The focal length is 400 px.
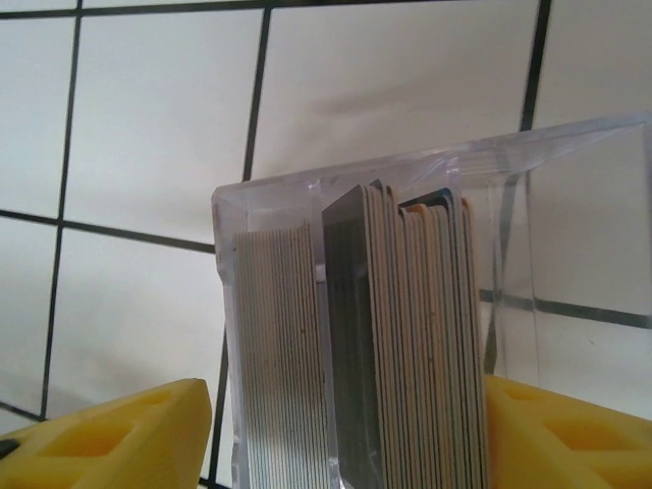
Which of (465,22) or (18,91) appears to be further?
(18,91)

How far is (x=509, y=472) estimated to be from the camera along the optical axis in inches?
2.68

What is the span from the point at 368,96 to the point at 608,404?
0.423 feet

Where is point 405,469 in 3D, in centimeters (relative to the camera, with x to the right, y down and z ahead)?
(1.4, 3.9, 7.1)

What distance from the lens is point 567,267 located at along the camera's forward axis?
0.417 ft

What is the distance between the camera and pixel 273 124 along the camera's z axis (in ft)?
0.519

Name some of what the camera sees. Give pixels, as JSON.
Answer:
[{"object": "clear plastic case", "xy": [555, 204]}, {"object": "credit cards", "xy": [408, 336]}]

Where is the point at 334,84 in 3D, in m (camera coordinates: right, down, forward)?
(0.003, -0.062, 0.150)

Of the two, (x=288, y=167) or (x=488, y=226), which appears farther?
(x=288, y=167)

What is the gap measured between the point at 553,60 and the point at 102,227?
0.635ft

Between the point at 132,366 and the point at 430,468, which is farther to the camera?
the point at 132,366

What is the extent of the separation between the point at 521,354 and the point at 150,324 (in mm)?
150

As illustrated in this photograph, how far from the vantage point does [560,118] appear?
127 mm

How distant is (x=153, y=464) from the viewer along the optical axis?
6.5 centimetres

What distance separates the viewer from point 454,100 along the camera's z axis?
0.137 meters

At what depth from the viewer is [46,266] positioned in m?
0.199

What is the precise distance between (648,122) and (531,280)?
58 mm

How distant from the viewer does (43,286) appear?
19.9 cm
